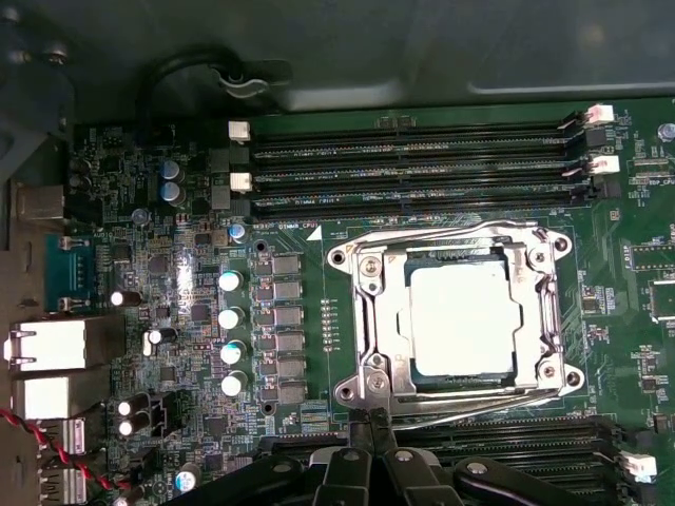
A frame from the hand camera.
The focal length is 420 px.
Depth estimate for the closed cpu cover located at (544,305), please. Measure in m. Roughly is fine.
0.17 m
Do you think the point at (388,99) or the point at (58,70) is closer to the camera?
the point at (58,70)
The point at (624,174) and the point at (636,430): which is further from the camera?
the point at (624,174)
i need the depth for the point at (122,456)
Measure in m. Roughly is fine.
0.17 m
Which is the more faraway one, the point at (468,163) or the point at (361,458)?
the point at (468,163)
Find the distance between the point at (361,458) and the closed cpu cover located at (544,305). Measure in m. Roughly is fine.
0.10 m
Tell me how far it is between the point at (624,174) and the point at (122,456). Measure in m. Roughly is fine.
0.24 m
